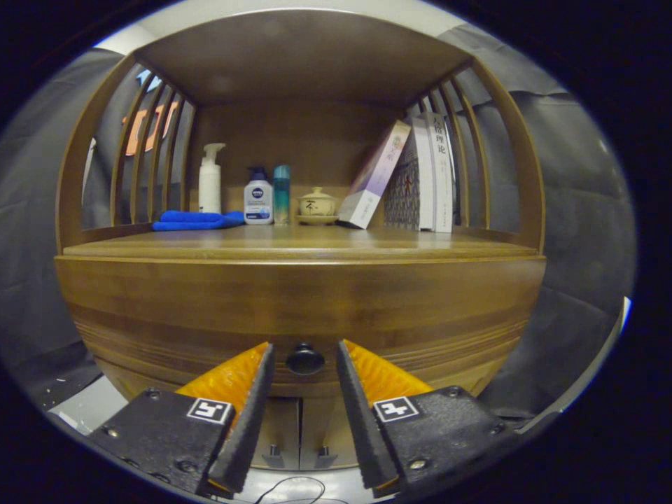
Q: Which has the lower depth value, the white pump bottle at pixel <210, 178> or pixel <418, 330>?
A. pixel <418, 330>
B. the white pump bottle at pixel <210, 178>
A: A
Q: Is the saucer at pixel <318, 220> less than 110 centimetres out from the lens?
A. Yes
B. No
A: A
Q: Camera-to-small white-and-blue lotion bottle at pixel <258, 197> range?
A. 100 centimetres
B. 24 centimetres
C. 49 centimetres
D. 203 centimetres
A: C
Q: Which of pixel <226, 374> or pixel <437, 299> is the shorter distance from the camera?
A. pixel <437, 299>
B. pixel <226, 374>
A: B
